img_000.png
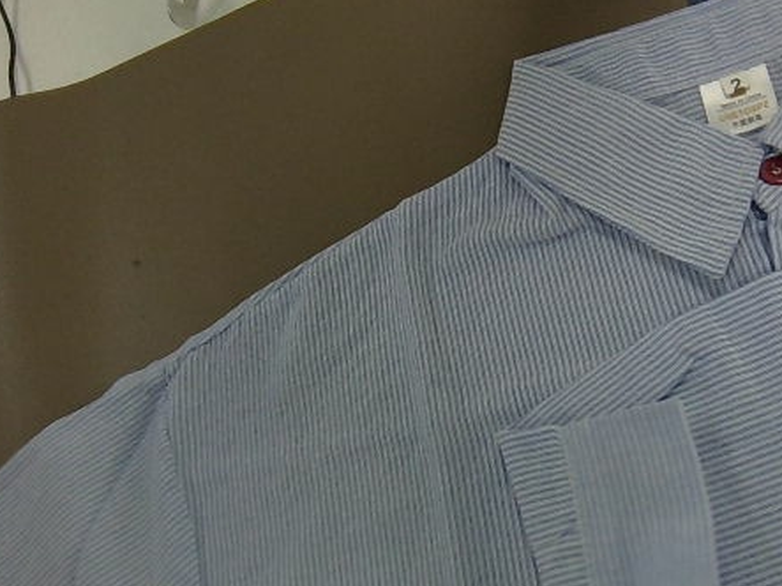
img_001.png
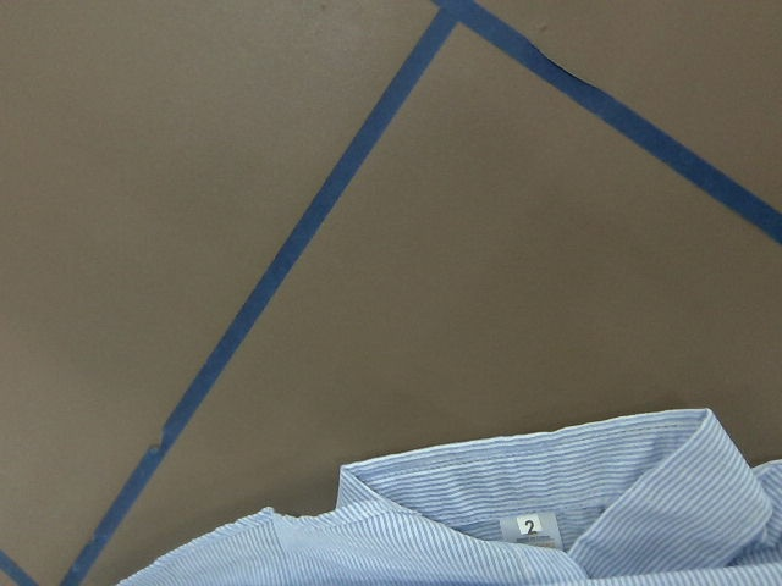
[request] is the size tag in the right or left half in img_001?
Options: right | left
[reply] right
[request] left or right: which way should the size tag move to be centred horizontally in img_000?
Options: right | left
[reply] left
